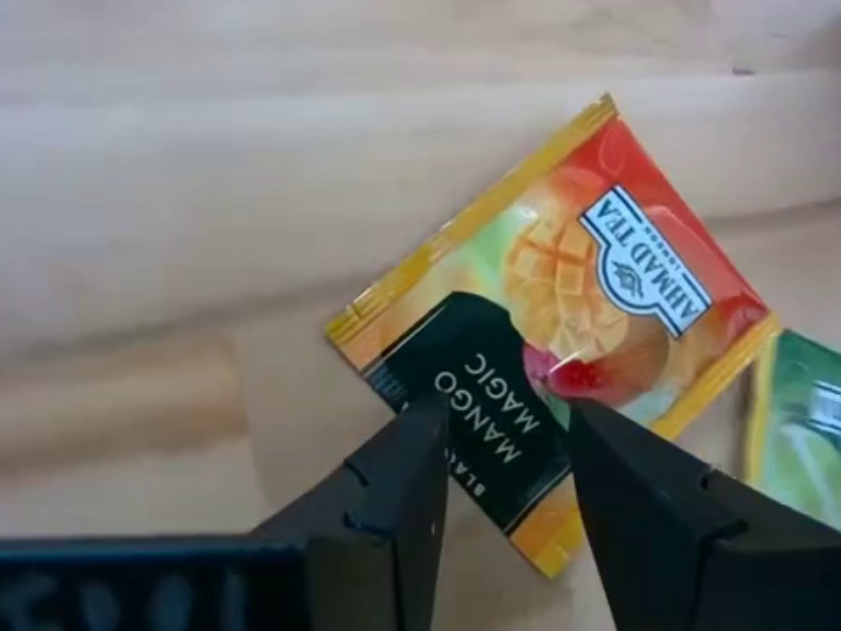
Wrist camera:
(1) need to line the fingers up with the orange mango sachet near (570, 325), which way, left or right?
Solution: Right.
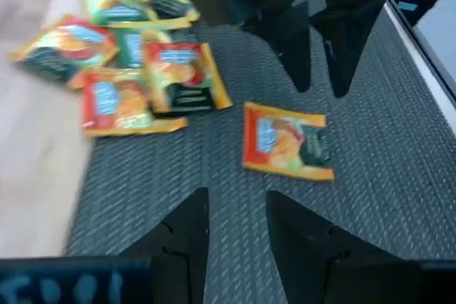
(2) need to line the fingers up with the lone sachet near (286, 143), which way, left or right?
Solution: Right.
